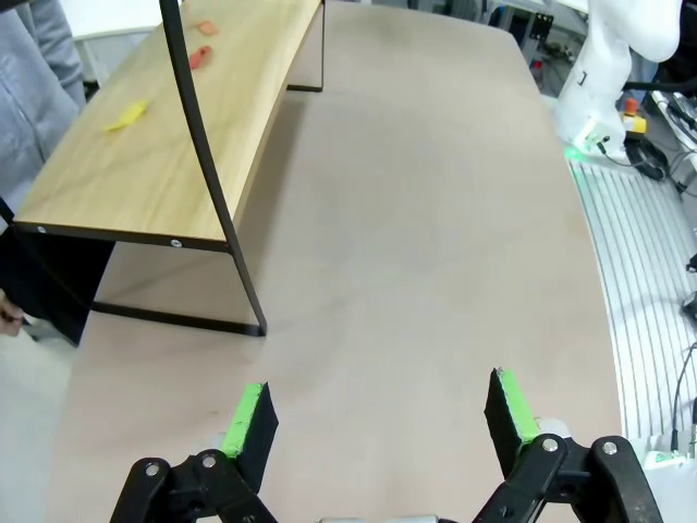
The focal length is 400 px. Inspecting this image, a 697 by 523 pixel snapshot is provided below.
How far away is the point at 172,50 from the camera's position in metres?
0.125

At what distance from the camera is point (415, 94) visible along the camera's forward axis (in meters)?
0.590

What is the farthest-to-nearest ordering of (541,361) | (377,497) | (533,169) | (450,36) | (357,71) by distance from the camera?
(450,36) > (357,71) > (533,169) > (541,361) > (377,497)

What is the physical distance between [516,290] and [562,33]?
3.653 meters

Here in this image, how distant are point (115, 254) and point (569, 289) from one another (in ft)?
1.778

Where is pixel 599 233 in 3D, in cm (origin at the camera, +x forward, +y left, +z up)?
(65.4, -48.3, 6.6)

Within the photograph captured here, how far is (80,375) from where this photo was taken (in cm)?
33.4

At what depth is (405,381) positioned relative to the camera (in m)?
0.361

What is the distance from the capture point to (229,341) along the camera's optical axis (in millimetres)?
370

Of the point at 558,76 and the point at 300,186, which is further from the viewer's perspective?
the point at 558,76

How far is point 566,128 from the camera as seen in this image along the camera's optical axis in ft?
2.485

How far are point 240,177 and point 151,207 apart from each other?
0.066 metres

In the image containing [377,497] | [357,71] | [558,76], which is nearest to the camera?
[377,497]

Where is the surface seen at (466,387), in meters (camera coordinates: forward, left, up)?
(0.362, -0.115, -0.117)

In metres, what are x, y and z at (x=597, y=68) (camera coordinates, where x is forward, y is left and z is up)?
(0.621, -0.509, 0.409)

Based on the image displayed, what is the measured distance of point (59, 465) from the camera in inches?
11.09

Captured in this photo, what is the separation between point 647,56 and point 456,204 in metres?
0.531

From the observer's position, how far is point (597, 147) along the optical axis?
743mm

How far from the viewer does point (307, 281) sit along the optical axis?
40.8cm

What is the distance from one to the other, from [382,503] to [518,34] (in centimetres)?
205.9

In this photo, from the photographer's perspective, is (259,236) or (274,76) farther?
(259,236)

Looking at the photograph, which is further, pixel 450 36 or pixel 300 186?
pixel 450 36

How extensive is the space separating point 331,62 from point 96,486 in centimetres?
69.4
